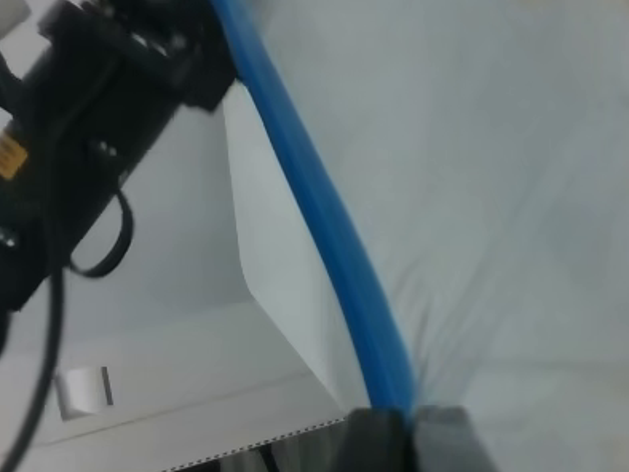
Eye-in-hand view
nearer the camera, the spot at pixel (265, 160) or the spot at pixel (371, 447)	the spot at pixel (371, 447)
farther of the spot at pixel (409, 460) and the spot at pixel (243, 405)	the spot at pixel (243, 405)
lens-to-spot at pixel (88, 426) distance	148.6 cm
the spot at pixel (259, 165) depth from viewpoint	75.3 cm
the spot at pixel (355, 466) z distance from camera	9.9 cm
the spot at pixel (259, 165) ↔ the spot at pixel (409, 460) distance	65.9 cm
